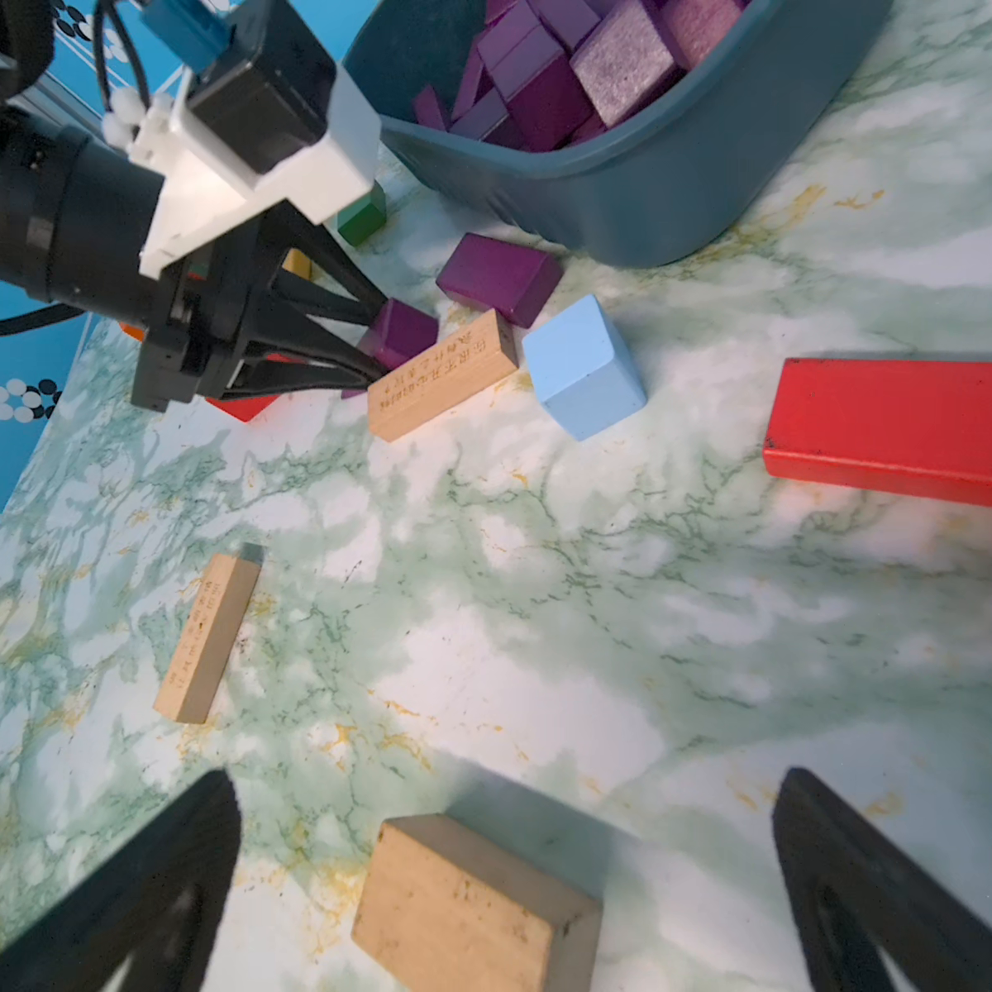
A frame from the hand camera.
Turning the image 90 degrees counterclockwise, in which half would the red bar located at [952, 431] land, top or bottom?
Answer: top
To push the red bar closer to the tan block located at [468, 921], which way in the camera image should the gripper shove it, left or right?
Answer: left
